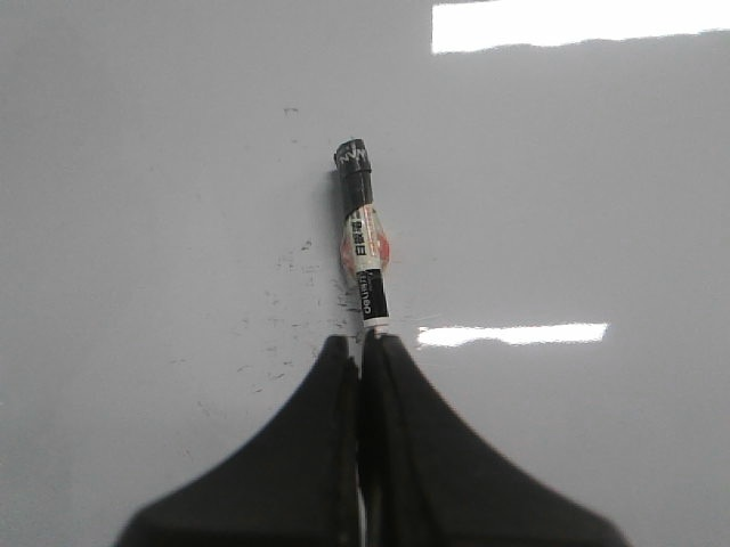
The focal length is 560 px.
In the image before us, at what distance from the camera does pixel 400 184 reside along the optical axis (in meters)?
0.355

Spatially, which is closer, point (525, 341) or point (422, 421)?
point (422, 421)

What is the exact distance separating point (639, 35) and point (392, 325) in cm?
24.7

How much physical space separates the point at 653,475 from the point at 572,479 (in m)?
0.044

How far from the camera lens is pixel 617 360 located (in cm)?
32.6

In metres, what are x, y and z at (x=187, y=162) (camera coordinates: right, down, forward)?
(-0.114, -0.056, 0.361)

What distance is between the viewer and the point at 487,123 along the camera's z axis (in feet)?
1.183

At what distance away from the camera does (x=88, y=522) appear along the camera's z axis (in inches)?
12.14

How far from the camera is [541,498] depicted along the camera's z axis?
0.198 feet

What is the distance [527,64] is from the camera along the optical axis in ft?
1.205

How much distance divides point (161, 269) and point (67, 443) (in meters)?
0.110

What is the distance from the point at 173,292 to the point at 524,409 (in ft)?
0.713

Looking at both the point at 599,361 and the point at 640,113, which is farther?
the point at 640,113

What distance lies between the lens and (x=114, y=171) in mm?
361

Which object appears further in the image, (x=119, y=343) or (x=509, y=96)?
(x=509, y=96)

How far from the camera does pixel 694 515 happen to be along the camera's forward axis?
0.991ft

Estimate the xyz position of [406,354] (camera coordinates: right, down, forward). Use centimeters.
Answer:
(0.8, 2.0, 10.8)
